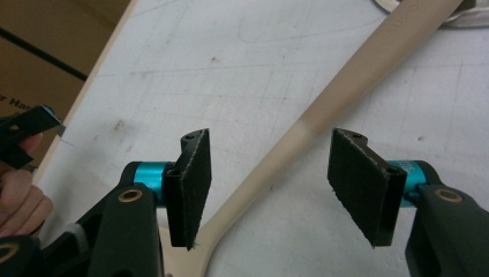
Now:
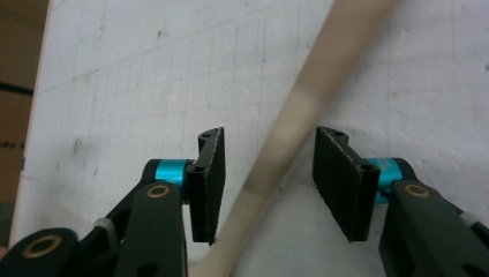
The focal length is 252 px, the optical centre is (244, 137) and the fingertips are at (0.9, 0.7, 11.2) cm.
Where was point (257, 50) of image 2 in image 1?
[282, 90]
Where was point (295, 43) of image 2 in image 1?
[309, 92]
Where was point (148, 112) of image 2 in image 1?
[187, 113]
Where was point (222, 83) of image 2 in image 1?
[250, 106]
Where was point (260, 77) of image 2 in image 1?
[278, 109]
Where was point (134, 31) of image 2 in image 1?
[194, 52]
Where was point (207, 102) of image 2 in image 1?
[235, 117]
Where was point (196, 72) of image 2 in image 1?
[234, 93]
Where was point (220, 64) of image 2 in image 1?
[253, 93]
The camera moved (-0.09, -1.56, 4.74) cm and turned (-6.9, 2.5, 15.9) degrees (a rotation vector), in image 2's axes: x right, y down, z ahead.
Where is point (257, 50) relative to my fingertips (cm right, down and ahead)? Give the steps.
In image 1: (282, 90)
Lens distortion: small
Corrected for the turn = (282, 90) rotated by (6.9, -2.5, -15.9) degrees = (253, 51)
Disparity in x = 253 − 257 = -4 px, too small to triangulate
Estimated depth ≈ 13.6 cm
Right of the camera = (x − centre x) × depth ÷ focal length = (257 − 244) × 13.6 ÷ 252 = 0.7 cm
Down from the camera = (y − centre y) × depth ÷ focal length = (50 − 137) × 13.6 ÷ 252 = -4.7 cm
From the fingertips = (right, down, depth) − fingertips = (0.7, -4.7, 13.6) − (0.9, 0.7, 11.2) = (-0.2, -5.4, 2.4) cm
Between the fingers? no
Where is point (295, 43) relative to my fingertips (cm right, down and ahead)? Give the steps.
In image 1: (309, 92)
Lens distortion: small
Corrected for the turn = (309, 92) rotated by (6.9, -2.5, -15.9) degrees = (280, 46)
Disparity in x = 280 − 295 = -15 px
Pixels from centre = 280 − 244 = 36 px
Depth = (focal length × move right − pixels from centre × move ahead) ÷ disparity = (252 × (-0.09) − 36 × 4.74) ÷ (-15) = (-22.68 − 170.64) ÷ (-15) = -193.32 ÷ (-15) = 12.9 cm
Right of the camera = (x − centre x) × depth ÷ focal length = (295 − 244) × 12.9 ÷ 252 = 2.6 cm
Down from the camera = (y − centre y) × depth ÷ focal length = (43 − 137) × 12.9 ÷ 252 = -4.8 cm
From the fingertips = (right, down, depth) − fingertips = (2.6, -4.8, 12.9) − (0.9, 0.7, 11.2) = (1.7, -5.5, 1.7) cm
Between the fingers? no
